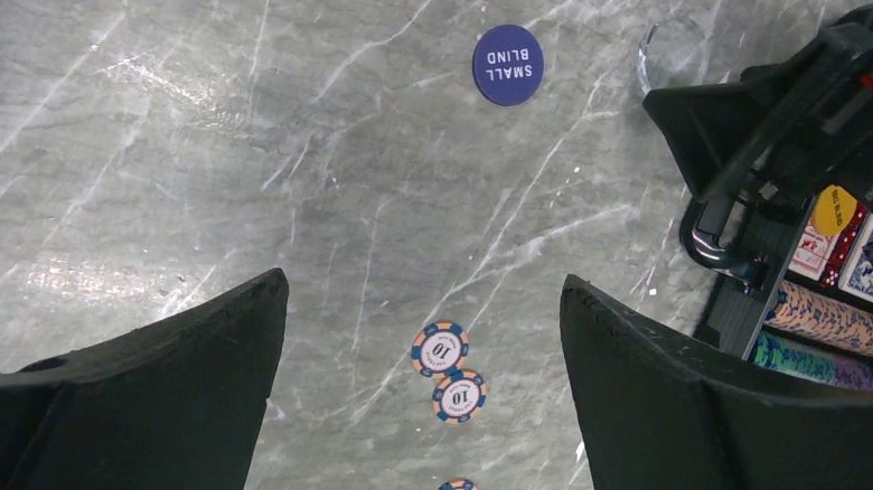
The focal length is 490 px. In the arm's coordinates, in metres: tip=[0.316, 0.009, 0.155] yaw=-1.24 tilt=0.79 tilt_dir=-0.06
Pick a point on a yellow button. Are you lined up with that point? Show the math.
Yellow button: at (834, 209)
Where the gripper would land if lowered straight down: (342, 213)
Offset right in the image ≈ 0.393 m
Offset up in the image ≈ -0.007 m
Image right, in the arm's axes = (cos(yaw), sin(yaw)) = (cos(-1.24), sin(-1.24)) = (0.325, -0.946)
Image up, in the arm's axes = (-sin(yaw), cos(yaw)) = (0.946, 0.325)
Move = offset right × image right + offset up × image up = 0.393 × (0.325, -0.946) + (-0.007) × (0.946, 0.325) = (0.121, -0.374) m
Target = tip + move = (0.316, 0.009) + (0.121, -0.374) = (0.437, -0.365) m
Length of the move = √(0.121² + (-0.374)²) = 0.393 m
Lined up (within 0.02 m)? 0.393 ≥ 0.02, so no
